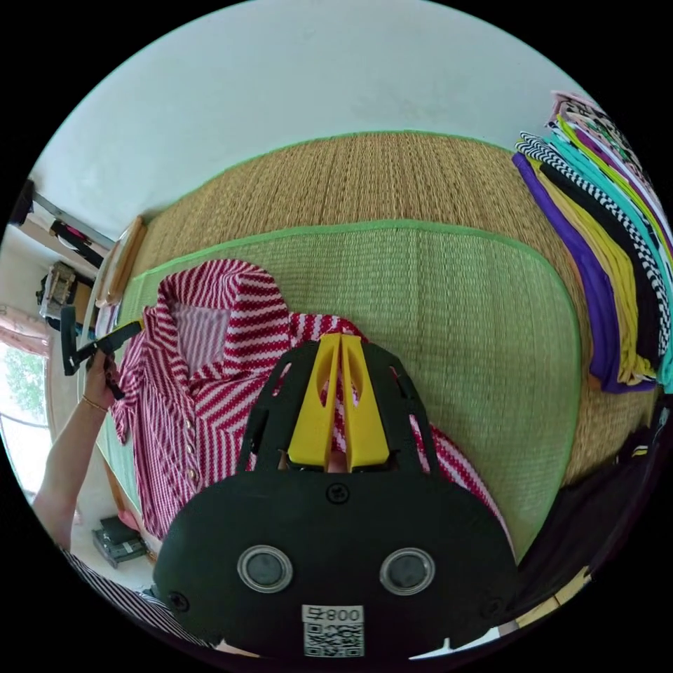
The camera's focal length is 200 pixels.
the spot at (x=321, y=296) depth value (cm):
23.1
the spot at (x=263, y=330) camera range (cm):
23.1
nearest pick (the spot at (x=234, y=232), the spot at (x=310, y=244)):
spot at (x=310, y=244)
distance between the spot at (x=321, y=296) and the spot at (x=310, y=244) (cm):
8.3
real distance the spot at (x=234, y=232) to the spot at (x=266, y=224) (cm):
7.3
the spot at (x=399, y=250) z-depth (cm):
21.4
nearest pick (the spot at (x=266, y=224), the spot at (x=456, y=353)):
spot at (x=456, y=353)
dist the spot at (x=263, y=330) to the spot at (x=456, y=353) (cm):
21.8
